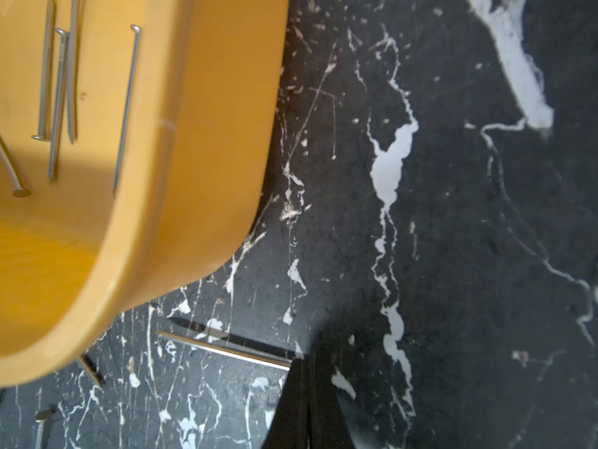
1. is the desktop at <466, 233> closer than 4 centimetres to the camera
no
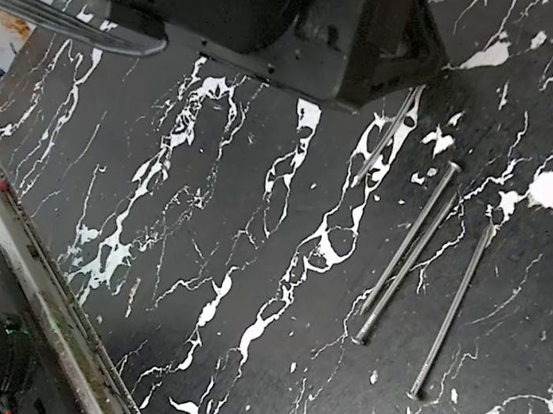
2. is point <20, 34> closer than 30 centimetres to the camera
no
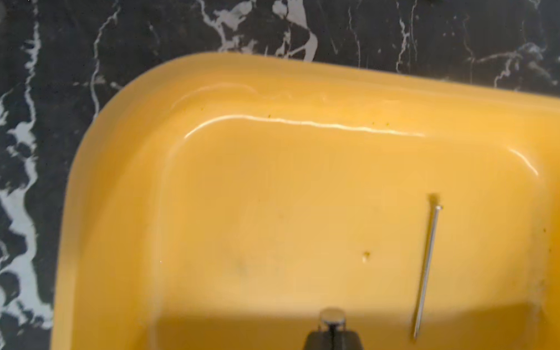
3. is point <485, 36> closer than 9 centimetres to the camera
no
